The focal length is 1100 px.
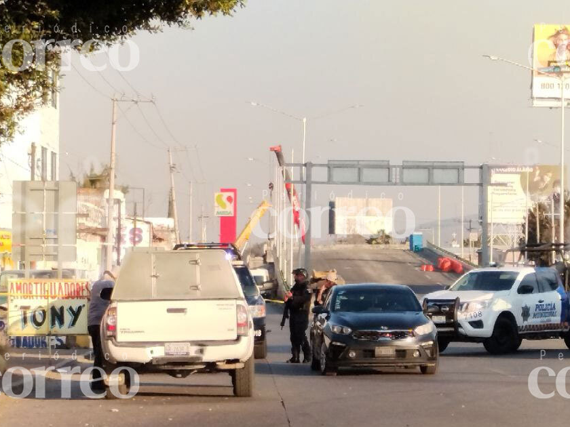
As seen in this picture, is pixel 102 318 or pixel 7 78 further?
pixel 102 318

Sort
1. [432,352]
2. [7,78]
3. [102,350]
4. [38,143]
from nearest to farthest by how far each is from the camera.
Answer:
[7,78], [102,350], [432,352], [38,143]

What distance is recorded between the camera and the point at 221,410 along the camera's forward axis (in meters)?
14.1

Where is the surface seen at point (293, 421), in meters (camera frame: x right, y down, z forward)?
(0.10, 2.42, 12.83)

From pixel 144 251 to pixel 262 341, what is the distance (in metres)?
7.90

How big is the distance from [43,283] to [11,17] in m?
8.94

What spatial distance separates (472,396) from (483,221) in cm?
4454

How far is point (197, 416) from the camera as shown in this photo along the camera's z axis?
13.5 metres

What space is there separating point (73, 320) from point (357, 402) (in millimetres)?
7304

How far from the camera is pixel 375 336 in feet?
60.0

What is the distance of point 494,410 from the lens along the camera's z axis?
1357 cm

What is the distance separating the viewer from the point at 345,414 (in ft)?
43.8

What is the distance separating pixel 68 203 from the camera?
20974 millimetres

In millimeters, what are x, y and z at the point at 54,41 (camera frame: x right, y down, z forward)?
(-2710, -2026, 13080)

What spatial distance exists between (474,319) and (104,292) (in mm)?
10245

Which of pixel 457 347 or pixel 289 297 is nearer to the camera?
pixel 289 297

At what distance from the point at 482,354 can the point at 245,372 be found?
10360mm

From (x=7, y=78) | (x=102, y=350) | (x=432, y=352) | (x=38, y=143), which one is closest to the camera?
(x=7, y=78)

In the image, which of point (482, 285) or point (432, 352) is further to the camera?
point (482, 285)

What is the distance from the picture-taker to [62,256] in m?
21.7

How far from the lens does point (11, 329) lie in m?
19.7

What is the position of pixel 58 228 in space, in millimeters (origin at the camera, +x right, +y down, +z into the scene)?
(-4348, 293, 21298)

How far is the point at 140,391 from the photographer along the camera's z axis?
1673 centimetres
